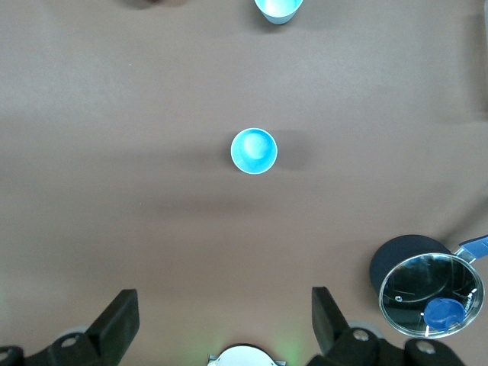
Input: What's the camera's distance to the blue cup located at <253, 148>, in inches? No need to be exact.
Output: 22 inches
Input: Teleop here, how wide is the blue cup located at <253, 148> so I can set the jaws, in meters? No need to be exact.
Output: 0.08 meters
